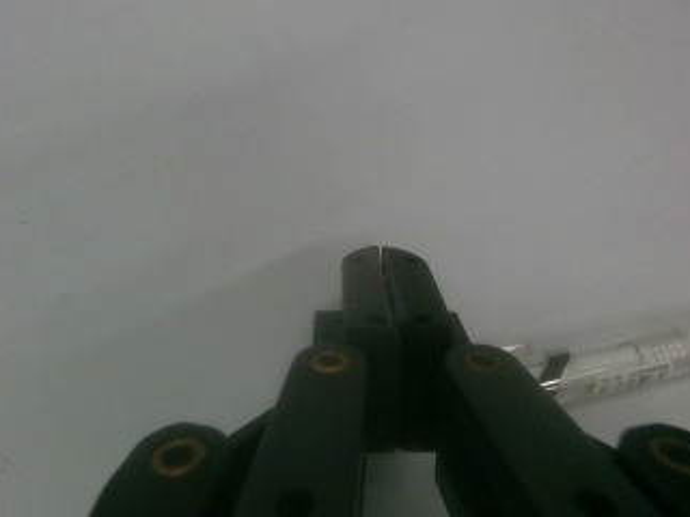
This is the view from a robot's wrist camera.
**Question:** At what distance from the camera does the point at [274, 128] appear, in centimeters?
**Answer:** ~13.3 centimeters

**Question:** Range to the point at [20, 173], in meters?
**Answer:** ~0.117 meters

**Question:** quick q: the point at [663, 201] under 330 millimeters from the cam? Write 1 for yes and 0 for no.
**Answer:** 1

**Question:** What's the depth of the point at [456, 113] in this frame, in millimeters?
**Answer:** ~145 millimeters

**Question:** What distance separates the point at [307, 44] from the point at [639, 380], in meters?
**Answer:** ~0.133 meters

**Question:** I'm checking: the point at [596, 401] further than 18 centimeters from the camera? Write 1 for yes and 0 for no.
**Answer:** 0

